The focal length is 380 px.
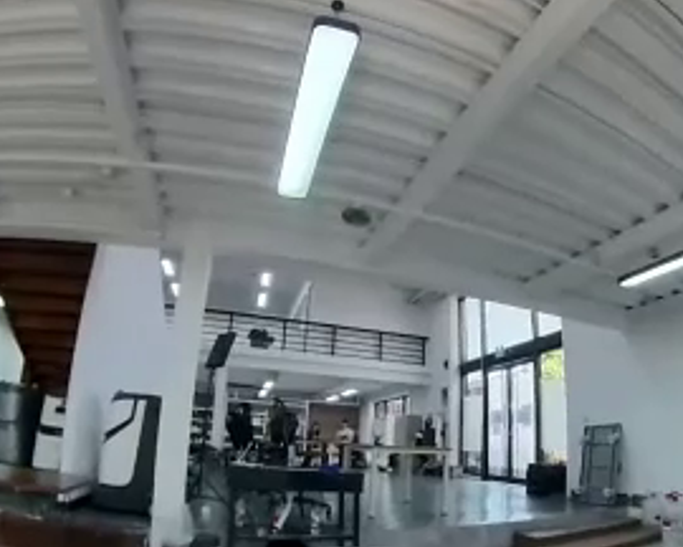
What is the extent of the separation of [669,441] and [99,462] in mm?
6397

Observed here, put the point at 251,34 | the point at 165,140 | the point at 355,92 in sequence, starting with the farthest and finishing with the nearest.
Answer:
the point at 165,140, the point at 355,92, the point at 251,34

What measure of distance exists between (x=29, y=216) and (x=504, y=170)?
12.931 ft

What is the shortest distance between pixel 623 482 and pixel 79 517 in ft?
20.429

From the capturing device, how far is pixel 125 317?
3.639 m

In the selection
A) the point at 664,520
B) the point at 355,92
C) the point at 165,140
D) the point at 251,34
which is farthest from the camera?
the point at 664,520

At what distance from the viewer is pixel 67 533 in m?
2.126

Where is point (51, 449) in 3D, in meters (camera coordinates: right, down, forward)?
(-2.893, 1.593, 2.978)

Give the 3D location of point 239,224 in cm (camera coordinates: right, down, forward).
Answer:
(-91.4, -45.9, 345.2)

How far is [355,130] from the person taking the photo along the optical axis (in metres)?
2.437

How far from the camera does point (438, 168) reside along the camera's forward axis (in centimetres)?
250.4

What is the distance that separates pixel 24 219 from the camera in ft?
9.717

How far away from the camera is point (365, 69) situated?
2015 millimetres

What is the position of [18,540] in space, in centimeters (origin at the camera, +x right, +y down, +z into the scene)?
(-255.5, 191.3, 196.8)

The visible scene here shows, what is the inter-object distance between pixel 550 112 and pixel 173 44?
208.9 cm

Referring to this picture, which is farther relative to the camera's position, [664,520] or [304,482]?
[664,520]

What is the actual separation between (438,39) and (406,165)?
0.989m

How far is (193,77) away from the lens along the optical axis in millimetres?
2068

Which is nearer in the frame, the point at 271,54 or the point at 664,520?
the point at 271,54

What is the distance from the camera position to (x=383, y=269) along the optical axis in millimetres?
3712

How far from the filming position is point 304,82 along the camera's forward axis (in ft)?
5.635

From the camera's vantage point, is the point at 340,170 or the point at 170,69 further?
the point at 340,170

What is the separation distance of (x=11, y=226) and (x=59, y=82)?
1.752 metres
